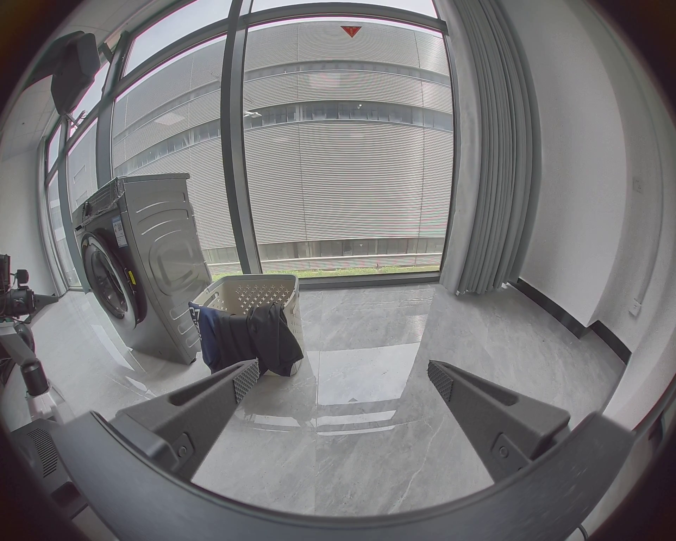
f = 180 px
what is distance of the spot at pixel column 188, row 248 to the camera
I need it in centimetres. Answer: The camera is 72.0 centimetres from the spot at pixel column 188, row 248.
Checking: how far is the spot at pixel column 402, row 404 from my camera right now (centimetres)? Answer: The depth is 54.8 centimetres.
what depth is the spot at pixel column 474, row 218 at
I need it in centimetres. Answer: Estimated at 92.9 centimetres.
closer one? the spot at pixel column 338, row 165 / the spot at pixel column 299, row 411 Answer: The spot at pixel column 299, row 411 is closer to the camera.
